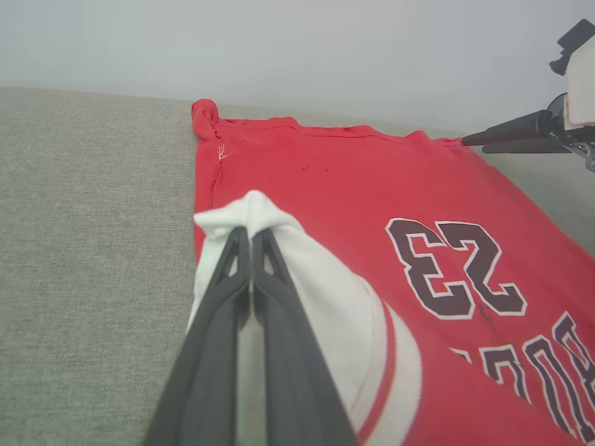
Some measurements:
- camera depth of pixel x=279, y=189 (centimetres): 25.0
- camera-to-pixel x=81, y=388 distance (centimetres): 12.9
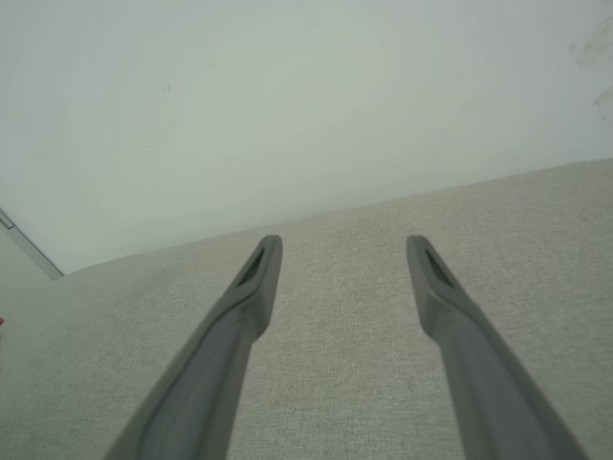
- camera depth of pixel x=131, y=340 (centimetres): 37.7
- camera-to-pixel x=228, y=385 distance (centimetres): 6.9
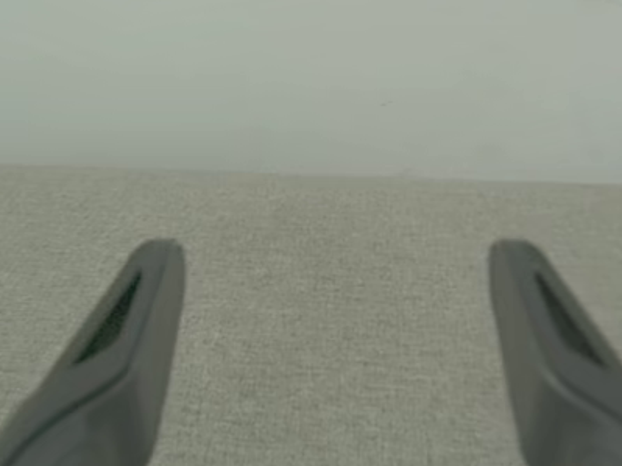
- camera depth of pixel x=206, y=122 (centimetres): 66.2
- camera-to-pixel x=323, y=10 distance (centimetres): 60.1
